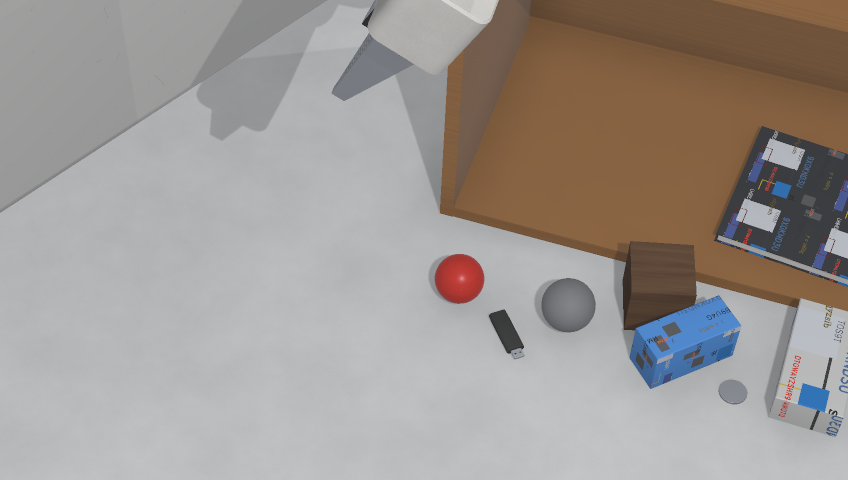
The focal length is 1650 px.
Query: What's the depth to the ball at (459, 278)? (Unit: feet)
Result: 3.9 feet
Query: the camera and the box at (814, 370) more than 2 feet apart?
Result: yep
Query: Find the depth of the plug at (507, 333). (Unit: feet)
Result: 3.9 feet
